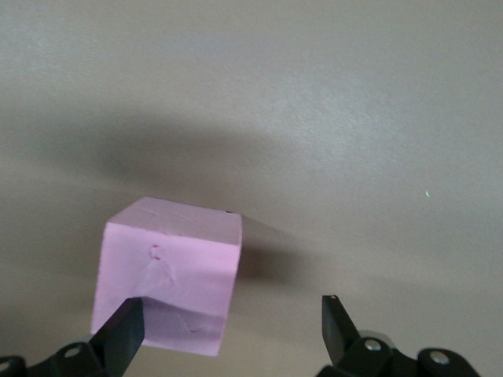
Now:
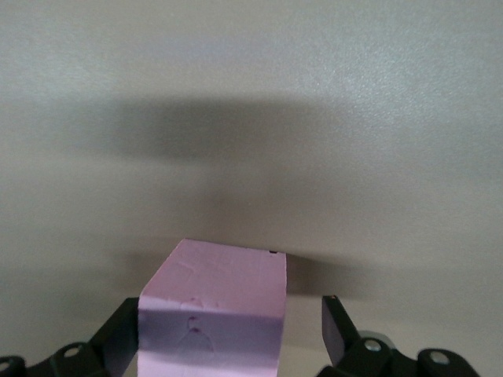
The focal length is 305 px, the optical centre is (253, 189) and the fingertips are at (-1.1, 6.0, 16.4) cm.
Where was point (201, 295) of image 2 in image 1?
[164, 228]
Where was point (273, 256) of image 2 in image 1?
[229, 214]
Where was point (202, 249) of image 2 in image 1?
[163, 204]
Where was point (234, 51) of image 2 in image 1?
[232, 52]
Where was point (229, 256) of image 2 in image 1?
[189, 210]
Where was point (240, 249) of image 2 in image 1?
[199, 208]
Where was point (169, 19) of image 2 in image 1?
[182, 16]
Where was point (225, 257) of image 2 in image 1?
[185, 210]
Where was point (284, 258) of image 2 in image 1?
[239, 217]
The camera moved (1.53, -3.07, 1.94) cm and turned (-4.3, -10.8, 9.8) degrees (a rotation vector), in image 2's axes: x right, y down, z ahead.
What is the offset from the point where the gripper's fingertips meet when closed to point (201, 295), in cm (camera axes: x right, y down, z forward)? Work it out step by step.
Match in image 1: (164, 228)
Lens distortion: small
Corrected for the turn = (164, 228) rotated by (4.3, 10.8, -9.8) degrees = (230, 213)
Disparity in y = 213 - 295 = -82 px
Pixels from centre = 213 - 189 = 24 px
Depth = (focal length * move down - pixels from centre * move ahead) / disparity = (305 * (-3.07) - 24 * 1.94) / (-82) = (-936.35 - 46.56) / (-82) = -982.91 / (-82) = 12.0 cm
Right of the camera = (x - centre x) * depth / focal length = (201 - 253) * 12.0 / 305 = -2.0 cm
Down from the camera = (y - centre y) * depth / focal length = (295 - 189) * 12.0 / 305 = 4.2 cm
Offset = (right, down, depth) - fingertips = (-2.0, 4.2, 12.0) - (-1.1, 6.0, 16.4) = (-0.9, -1.8, -4.4) cm
If I closed now, would that point be between the fingertips? no
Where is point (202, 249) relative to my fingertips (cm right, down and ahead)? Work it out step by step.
Match in image 1: (163, 204)
Lens distortion: small
Corrected for the turn = (163, 204) rotated by (4.3, 10.8, -9.8) degrees = (225, 191)
Disparity in y = 191 - 249 = -58 px
Pixels from centre = 191 - 189 = 2 px
Depth = (focal length * move down - pixels from centre * move ahead) / disparity = (305 * (-3.07) - 2 * 1.94) / (-58) = (-936.35 - 3.88) / (-58) = -940.23 / (-58) = 16.2 cm
Right of the camera = (x - centre x) * depth / focal length = (202 - 253) * 16.2 / 305 = -2.7 cm
Down from the camera = (y - centre y) * depth / focal length = (249 - 189) * 16.2 / 305 = 3.2 cm
Offset = (right, down, depth) - fingertips = (-2.7, 3.2, 16.2) - (-1.1, 6.0, 16.4) = (-1.6, -2.8, -0.2) cm
If I closed now, would that point be between the fingertips? no
